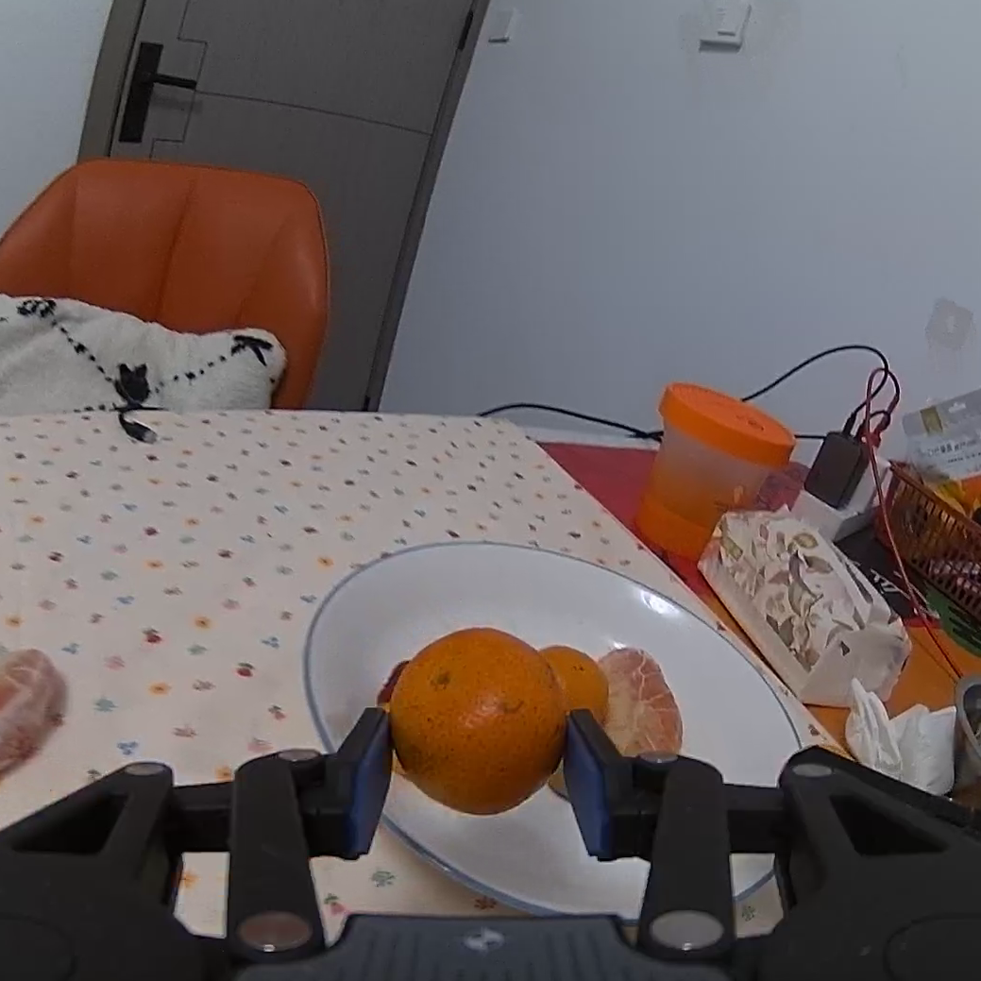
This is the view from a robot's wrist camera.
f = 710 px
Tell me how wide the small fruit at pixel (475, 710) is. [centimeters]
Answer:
About 3.8 cm.
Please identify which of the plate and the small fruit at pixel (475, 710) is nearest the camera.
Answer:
The small fruit.
